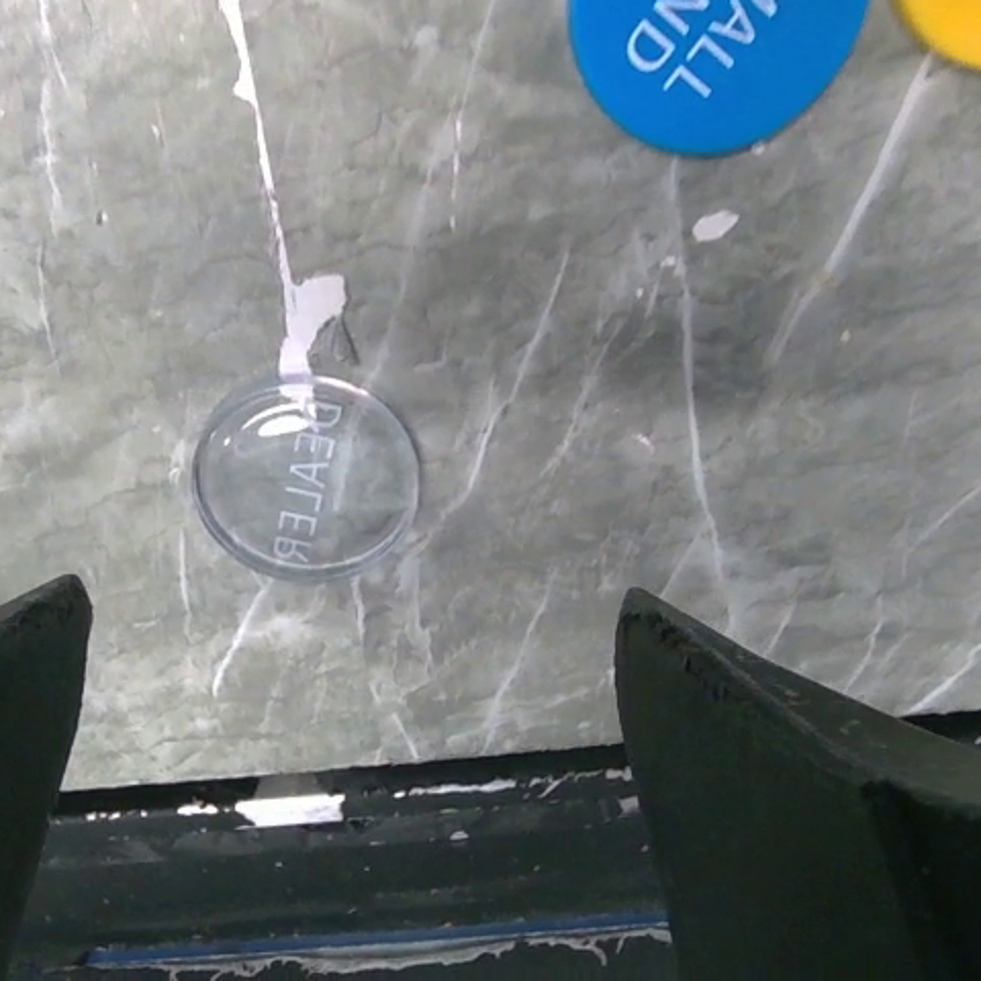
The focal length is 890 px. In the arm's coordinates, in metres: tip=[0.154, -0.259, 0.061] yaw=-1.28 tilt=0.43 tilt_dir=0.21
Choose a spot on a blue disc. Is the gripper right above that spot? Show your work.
Blue disc: at (706, 70)
Going straight down, the gripper lands at: (354, 472)
Gap right in the picture ≈ 0.062 m
Gap up in the picture ≈ 0.082 m
Picture right, in the arm's axes = (cos(yaw), sin(yaw)) = (cos(-1.28), sin(-1.28)) = (0.287, -0.958)
Picture up, in the arm's axes = (-sin(yaw), cos(yaw)) = (0.958, 0.287)
Move = gap right × picture right + gap up × picture up = 0.062 × (0.287, -0.958) + 0.082 × (0.958, 0.287) = (0.096, -0.036) m
Goal = tip + move = (0.154, -0.259) + (0.096, -0.036) = (0.250, -0.295) m
Distance to move = √(0.096² + (-0.036)²) = 0.103 m
Lined up (within 0.02 m)? 0.103 ≥ 0.02, so no
